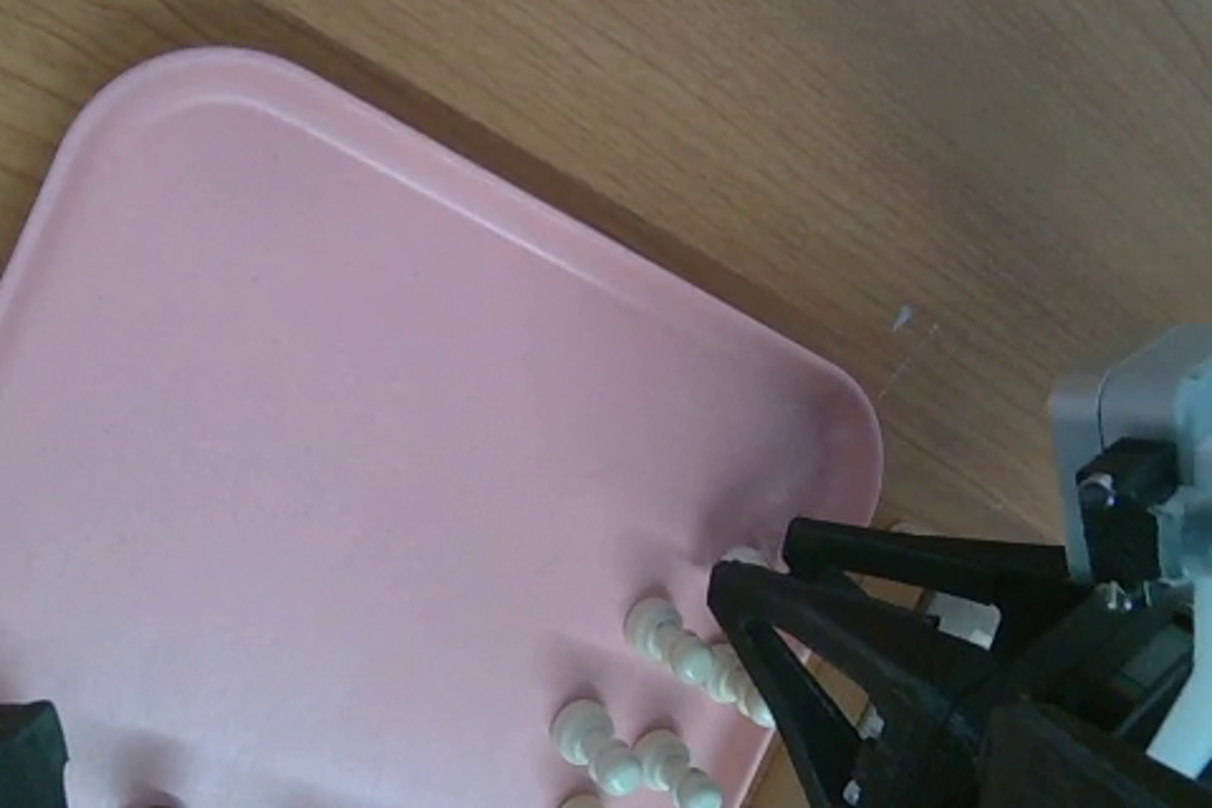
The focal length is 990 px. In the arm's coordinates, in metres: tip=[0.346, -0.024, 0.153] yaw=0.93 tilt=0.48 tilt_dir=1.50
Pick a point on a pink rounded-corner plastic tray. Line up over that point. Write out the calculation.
Pink rounded-corner plastic tray: pixel (326, 443)
Where the gripper would land: (274, 463)
Offset right in the image: about 0.012 m
Offset up in the image: about 0.004 m
Image right, in the arm's axes = (cos(yaw), sin(yaw)) = (cos(0.93), sin(0.93)) = (0.598, 0.802)
Image up, in the arm's axes = (-sin(yaw), cos(yaw)) = (-0.802, 0.598)
Move = offset right * image right + offset up * image up = 0.012 * (0.598, 0.802) + 0.004 * (-0.802, 0.598) = (0.004, 0.012) m
Target = tip + move = (0.346, -0.024) + (0.004, 0.012) = (0.350, -0.012) m
Distance to move = sqrt(0.004^2 + 0.012^2) = 0.013 m
Lined up to begin with (within 0.02 m)? 0.013 < 0.02, so yes
